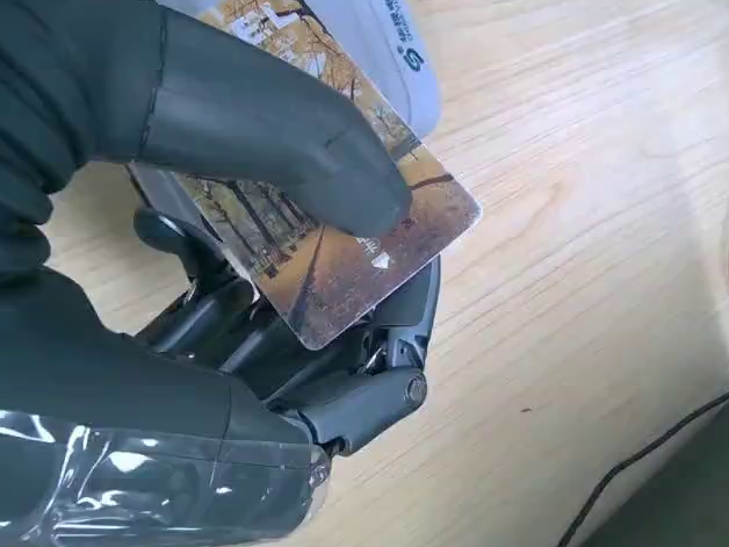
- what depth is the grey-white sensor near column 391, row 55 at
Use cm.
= 20.9
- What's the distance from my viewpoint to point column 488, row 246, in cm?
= 26.4
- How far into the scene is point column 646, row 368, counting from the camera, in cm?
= 34.3
